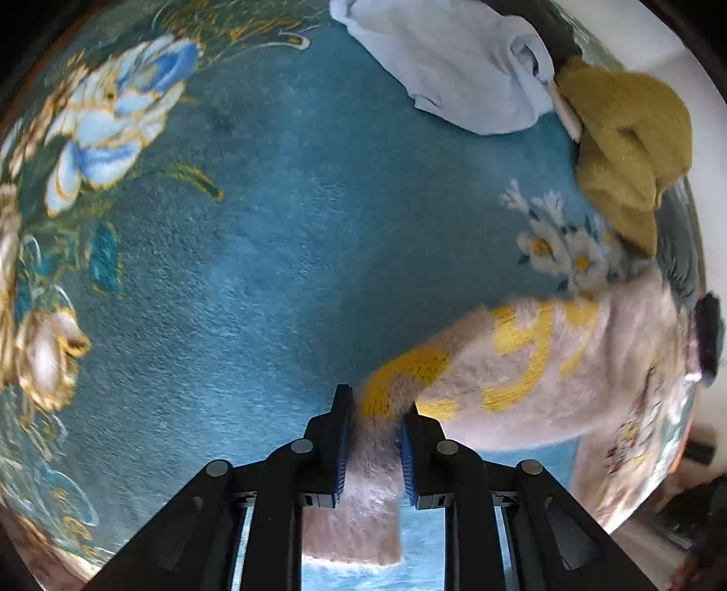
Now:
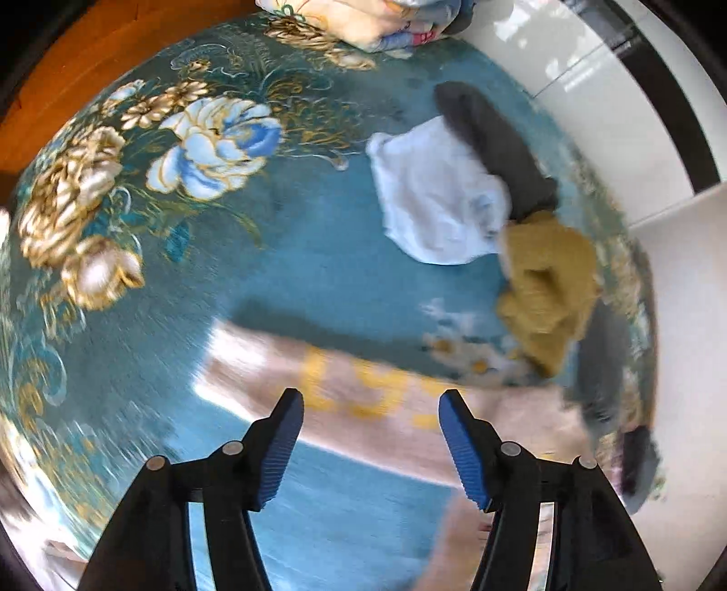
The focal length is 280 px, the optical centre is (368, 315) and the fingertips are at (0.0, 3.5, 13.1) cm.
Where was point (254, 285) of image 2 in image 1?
[235, 260]
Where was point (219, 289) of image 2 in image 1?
[180, 295]
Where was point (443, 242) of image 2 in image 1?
[497, 103]
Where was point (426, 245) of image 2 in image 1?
[476, 109]
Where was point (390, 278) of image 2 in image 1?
[447, 168]
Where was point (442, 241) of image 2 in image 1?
[494, 101]
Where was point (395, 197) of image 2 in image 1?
[404, 55]
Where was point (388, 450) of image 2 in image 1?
[534, 428]
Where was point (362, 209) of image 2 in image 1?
[360, 83]
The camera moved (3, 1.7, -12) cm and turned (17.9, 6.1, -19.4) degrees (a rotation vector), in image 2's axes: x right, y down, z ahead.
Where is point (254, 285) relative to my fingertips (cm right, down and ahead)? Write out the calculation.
Same point in image 1: (235, 260)
Lens distortion: small
With the camera's turn undone = (235, 260) rotated by (-17.9, -6.1, 19.4) degrees = (215, 299)
Shift in x = 215 − 254 = -39 px
Pixels from centre = 215 − 368 = -153 px
Depth = (focal length × move right − pixels from centre × move ahead) / shift = (280 × 3 − (-153) × (-12)) / (-39) = (840 − 1836) / (-39) = -996 / (-39) = 25.5 cm
Right of the camera ≈ -11.1 cm
Down from the camera ≈ -3.0 cm
Offset = (right, down, depth) − fingertips = (-11.1, -3.0, 25.5) − (0.0, 3.5, 13.1) = (-11.1, -6.5, 12.4) cm
Is that point where the fingertips would close? no
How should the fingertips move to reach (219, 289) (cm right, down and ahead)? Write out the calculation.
Same point in image 1: (180, 295)
Lens distortion: large, but it has little effect on this depth
With the camera's turn undone = (180, 295) rotated by (-17.9, -6.1, 19.4) degrees = (140, 312)
Shift in x = 140 − 219 = -79 px
Pixels from centre = 140 − 368 = -228 px
Depth = (focal length × move right − pixels from centre × move ahead) / shift = (280 × 3 − (-228) × (-12)) / (-79) = (840 − 2736) / (-79) = -1896 / (-79) = 24.0 cm
Right of the camera ≈ -14.3 cm
Down from the camera ≈ -2.6 cm
Offset = (right, down, depth) − fingertips = (-14.3, -2.6, 24.0) − (0.0, 3.5, 13.1) = (-14.3, -6.1, 10.9) cm
Is that point where the fingertips would close? no
